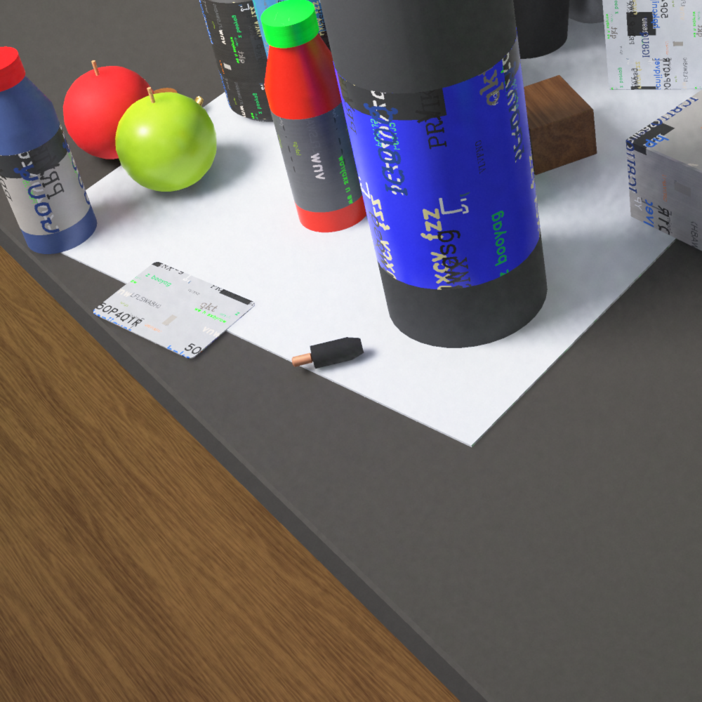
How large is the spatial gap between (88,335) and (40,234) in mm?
1035

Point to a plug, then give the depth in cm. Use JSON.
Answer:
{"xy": [330, 352], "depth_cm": 71.6}

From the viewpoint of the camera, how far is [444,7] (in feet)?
1.94

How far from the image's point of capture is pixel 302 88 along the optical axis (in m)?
0.75

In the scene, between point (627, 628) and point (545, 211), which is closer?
point (627, 628)

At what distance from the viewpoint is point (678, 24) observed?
83.0cm

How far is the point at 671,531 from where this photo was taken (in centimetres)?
60.0

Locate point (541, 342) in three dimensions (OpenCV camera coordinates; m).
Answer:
(0.099, -0.005, 0.707)

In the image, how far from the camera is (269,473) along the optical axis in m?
0.67

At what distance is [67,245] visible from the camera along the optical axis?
33.51 inches

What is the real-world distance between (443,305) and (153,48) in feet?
1.47

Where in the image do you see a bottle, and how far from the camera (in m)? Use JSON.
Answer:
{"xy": [310, 119], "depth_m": 0.764}

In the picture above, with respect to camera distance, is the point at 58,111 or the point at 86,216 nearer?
the point at 86,216

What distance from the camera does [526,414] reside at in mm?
672

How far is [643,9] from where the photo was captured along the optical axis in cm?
83.0

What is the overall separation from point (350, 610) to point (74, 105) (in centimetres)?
71.1

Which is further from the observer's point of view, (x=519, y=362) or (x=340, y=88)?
(x=519, y=362)

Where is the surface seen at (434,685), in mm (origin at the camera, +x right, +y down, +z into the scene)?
(82, 328, 1337)

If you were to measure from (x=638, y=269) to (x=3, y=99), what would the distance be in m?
0.37
